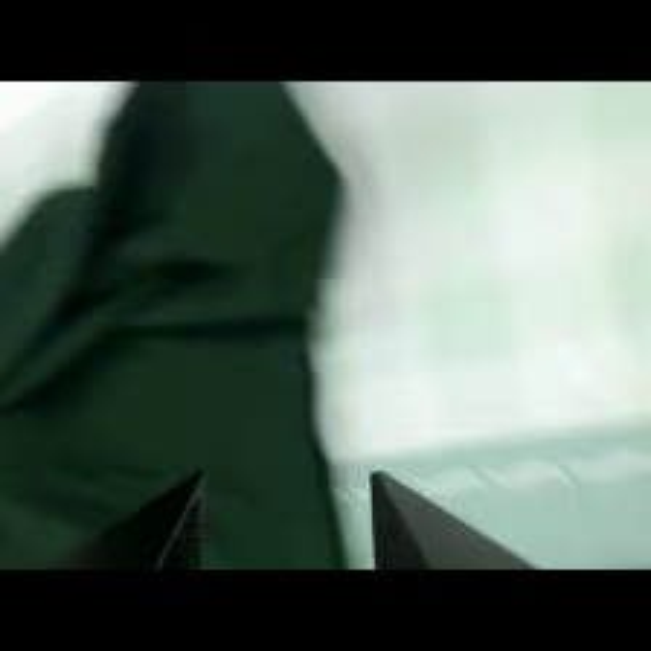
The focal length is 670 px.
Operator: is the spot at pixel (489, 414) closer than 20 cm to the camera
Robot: no
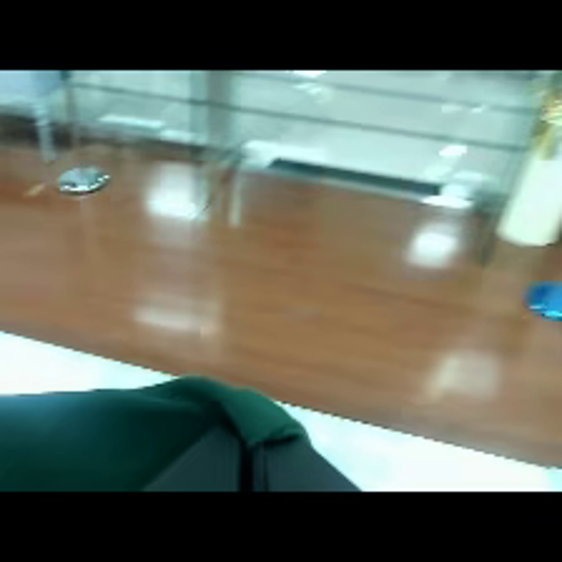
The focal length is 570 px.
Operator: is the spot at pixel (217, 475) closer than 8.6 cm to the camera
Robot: no
